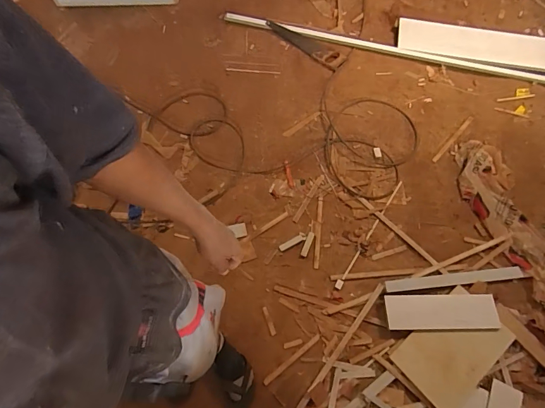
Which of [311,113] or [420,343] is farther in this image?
[311,113]

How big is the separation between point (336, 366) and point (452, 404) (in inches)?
13.66

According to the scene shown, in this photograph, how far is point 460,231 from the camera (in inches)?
53.12

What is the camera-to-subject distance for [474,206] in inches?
54.73

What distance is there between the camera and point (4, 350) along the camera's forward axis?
0.191 m

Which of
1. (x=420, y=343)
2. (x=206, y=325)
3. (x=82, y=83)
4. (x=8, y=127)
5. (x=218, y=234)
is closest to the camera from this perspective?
(x=8, y=127)

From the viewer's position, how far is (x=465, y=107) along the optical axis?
5.222 ft

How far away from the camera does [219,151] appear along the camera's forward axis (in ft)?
4.764

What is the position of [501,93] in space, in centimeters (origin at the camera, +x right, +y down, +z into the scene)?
(99.9, -48.4, 159.9)

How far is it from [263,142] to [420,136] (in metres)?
0.651

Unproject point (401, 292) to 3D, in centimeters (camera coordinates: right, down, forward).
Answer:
(43.1, 29.4, 122.5)

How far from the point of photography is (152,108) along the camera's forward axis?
153.4 cm

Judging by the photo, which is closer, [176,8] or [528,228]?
[528,228]

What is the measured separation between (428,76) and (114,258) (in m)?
1.655

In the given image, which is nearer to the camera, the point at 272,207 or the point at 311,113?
the point at 272,207

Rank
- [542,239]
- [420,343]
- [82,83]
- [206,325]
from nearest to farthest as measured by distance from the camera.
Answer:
[82,83]
[206,325]
[420,343]
[542,239]

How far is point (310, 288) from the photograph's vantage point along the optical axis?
49.34 inches

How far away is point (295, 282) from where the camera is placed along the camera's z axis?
1259mm

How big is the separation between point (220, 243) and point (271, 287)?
2.469 feet

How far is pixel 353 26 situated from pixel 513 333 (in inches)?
56.18

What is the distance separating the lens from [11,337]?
19.3 centimetres

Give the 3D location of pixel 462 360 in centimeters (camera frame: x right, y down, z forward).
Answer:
(58.8, 48.4, 113.6)

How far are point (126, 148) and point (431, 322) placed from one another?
1.135 metres
